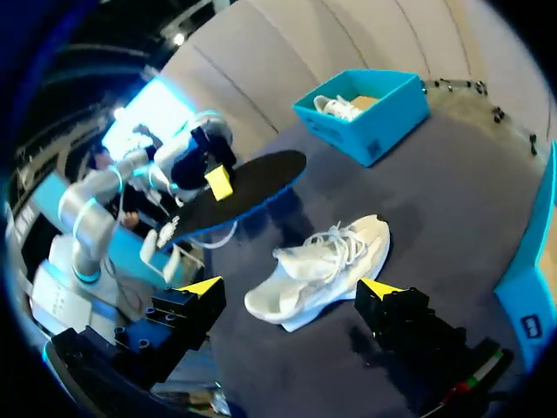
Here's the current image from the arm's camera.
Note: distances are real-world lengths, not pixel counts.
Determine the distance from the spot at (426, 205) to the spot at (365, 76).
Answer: ~527 millimeters
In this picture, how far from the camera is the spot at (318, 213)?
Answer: The depth is 452 millimeters.
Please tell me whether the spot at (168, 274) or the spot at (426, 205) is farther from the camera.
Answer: That's the spot at (168, 274).
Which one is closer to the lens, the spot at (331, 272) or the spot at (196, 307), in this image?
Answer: It's the spot at (196, 307).
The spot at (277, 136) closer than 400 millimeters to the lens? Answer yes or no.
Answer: no
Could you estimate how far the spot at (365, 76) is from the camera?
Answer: 490 millimeters or so.
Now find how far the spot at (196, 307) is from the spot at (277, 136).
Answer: That's roughly 913 millimeters.
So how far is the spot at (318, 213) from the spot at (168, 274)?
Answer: Roughly 1993 millimeters.
